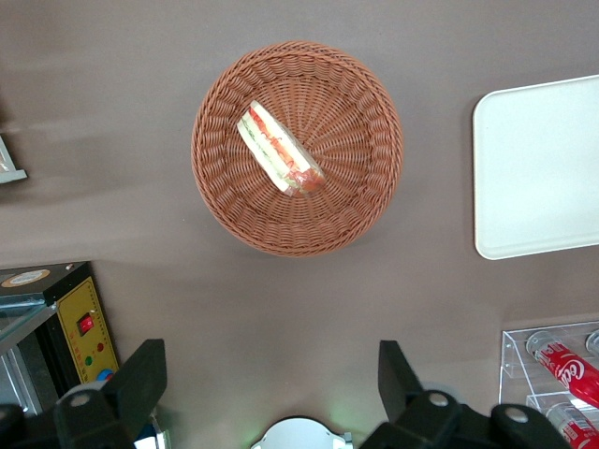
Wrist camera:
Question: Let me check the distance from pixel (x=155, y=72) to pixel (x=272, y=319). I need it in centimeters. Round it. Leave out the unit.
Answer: 43

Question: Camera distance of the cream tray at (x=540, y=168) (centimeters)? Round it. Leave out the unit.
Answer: 56

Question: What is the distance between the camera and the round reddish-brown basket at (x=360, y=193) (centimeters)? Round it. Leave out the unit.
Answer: 55

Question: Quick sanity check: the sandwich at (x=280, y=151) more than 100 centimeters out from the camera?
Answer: nope

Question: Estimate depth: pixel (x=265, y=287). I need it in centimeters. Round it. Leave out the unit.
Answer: 62

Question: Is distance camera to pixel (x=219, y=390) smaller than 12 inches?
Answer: nope

